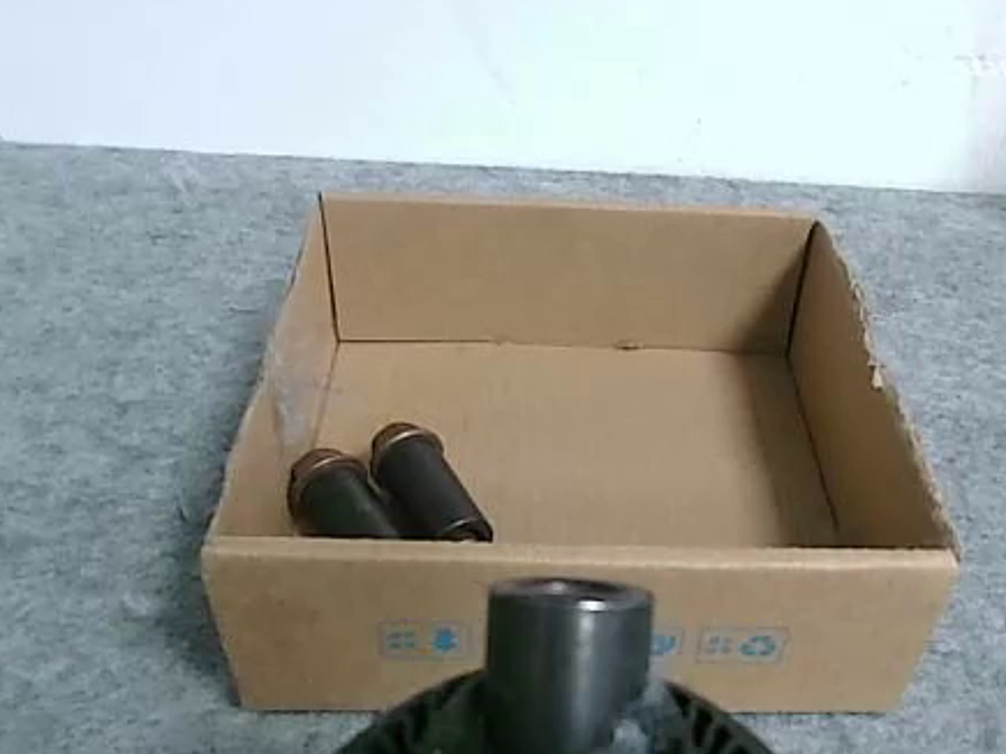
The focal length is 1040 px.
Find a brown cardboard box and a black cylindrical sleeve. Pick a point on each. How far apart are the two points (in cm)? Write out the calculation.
Brown cardboard box: pixel (822, 637), depth ≈ 22.3 cm
Black cylindrical sleeve: pixel (570, 623), depth ≈ 11.7 cm
Offset in the image plane ≈ 5.1 cm
Depth offset = 22.3 - 11.7 = 10.6 cm
Straight-line distance = √(offset in the image plane² + depth offset²) = √(5.1² + 10.6²) = 11.8 cm
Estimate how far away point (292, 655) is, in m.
0.217
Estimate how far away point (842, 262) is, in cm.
29.5
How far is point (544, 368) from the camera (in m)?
0.331
